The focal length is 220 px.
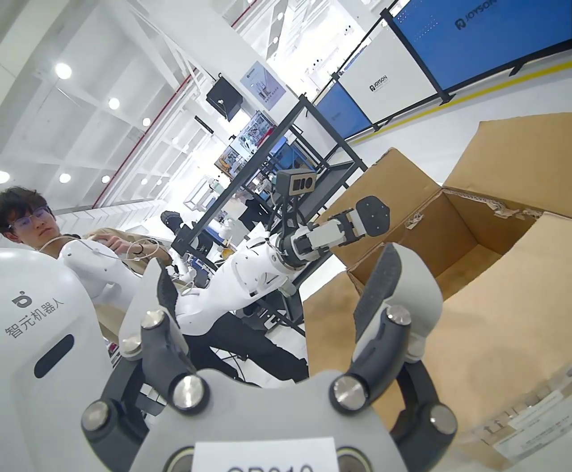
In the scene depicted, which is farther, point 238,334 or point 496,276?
point 238,334

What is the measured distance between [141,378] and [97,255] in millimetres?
508

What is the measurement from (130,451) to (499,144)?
0.472 metres

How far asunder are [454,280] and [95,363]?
2.083 ft

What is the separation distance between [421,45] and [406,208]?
101.05 inches

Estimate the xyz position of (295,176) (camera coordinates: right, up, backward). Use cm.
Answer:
(1.8, 8.2, -32.0)

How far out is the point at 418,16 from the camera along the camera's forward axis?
173.5 cm

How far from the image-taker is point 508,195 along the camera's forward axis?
26.2 cm

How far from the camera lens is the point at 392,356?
6.6cm

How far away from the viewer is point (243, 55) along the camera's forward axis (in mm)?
3537

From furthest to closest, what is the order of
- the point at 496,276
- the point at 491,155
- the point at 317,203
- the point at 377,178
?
the point at 317,203 > the point at 377,178 > the point at 491,155 > the point at 496,276

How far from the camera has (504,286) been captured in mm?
192

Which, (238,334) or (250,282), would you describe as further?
(238,334)

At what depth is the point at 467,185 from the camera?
0.328 meters

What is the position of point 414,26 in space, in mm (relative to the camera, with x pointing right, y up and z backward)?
(1213, 1921, -1831)

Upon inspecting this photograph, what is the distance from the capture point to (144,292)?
0.303 feet

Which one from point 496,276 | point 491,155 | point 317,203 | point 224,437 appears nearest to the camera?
point 224,437

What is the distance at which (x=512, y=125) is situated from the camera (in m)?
0.282

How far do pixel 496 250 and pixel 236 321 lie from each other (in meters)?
0.921

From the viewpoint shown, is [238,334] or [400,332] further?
[238,334]

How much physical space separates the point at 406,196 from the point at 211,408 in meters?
0.447

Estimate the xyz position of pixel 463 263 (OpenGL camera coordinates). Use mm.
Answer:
(364, -61, -424)

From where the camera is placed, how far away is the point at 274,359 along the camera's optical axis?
3.298 feet
